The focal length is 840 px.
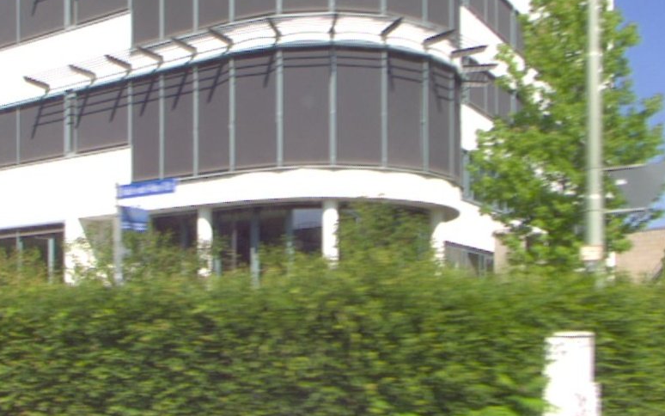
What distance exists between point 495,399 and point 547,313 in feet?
5.48

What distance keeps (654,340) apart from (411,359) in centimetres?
785

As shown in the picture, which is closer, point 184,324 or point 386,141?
point 184,324

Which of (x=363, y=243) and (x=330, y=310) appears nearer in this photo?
(x=330, y=310)

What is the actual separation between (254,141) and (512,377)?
945cm

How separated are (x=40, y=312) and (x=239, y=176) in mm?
9265

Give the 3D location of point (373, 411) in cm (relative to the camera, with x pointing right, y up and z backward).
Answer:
(44, -213, -916)

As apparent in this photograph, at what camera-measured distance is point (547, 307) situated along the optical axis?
11.0m

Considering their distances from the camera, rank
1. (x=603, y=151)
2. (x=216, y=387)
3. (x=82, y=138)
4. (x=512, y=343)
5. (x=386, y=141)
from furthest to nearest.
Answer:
(x=82, y=138)
(x=386, y=141)
(x=603, y=151)
(x=512, y=343)
(x=216, y=387)

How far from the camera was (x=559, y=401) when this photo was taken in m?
11.5

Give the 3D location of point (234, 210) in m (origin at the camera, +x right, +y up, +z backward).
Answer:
(-2.22, -0.03, -18.91)

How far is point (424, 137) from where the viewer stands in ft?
65.5

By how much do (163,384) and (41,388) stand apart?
1.55 metres

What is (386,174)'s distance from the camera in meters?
18.8

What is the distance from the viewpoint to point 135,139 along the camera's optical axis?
19.6m

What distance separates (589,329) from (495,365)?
7.90ft

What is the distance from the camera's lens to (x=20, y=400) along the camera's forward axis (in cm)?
923

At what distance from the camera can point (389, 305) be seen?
30.1 feet

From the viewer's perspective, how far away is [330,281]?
9.22 metres

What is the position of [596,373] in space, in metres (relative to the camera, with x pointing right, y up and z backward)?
(3.58, -2.20, -11.88)

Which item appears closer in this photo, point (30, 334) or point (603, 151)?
point (30, 334)

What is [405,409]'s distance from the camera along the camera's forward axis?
363 inches

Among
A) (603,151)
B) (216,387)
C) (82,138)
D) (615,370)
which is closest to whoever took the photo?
(216,387)
